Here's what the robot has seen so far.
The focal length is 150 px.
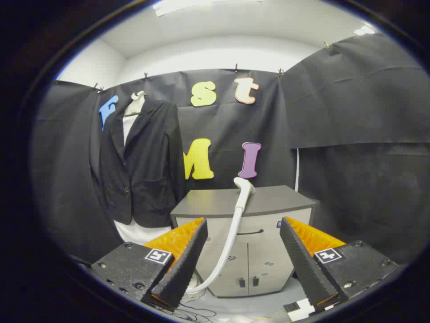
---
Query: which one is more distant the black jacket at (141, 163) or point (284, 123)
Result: point (284, 123)
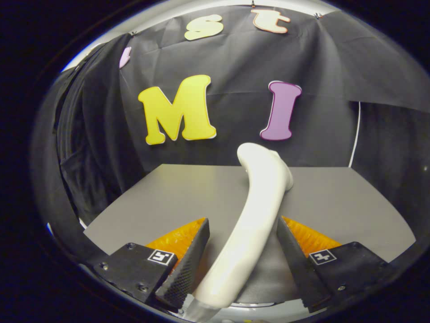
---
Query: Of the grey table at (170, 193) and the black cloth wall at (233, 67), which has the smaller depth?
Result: the grey table
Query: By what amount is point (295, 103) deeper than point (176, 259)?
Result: 45.2 centimetres
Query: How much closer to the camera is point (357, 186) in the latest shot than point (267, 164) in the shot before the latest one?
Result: 87.7 centimetres
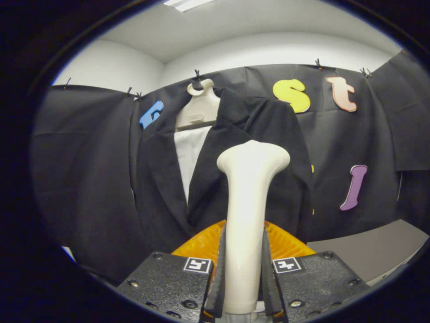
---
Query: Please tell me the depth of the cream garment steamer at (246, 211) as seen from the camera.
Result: 11.3 centimetres
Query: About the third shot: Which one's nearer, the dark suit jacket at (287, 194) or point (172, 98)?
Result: the dark suit jacket at (287, 194)
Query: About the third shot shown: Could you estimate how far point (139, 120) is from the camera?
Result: 104.6 centimetres
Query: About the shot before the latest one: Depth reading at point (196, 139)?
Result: 63.7 centimetres
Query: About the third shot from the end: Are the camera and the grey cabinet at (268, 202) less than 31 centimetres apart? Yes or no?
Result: no
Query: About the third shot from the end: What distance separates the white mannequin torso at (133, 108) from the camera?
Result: 59.9 centimetres
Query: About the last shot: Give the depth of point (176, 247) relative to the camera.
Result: 26.9 centimetres
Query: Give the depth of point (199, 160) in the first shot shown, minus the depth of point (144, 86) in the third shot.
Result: -54.6 centimetres
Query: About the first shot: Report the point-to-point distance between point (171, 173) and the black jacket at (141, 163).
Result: 14.1 centimetres
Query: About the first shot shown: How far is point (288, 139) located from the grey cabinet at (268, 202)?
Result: 68.1 centimetres
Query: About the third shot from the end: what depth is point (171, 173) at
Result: 58.9 centimetres
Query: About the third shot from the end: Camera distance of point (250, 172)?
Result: 107.6 centimetres
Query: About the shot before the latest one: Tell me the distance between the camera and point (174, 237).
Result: 10.5 centimetres
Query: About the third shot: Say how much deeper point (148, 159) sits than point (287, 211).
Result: 10.0 centimetres
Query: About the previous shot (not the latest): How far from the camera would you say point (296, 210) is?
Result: 17.5 centimetres
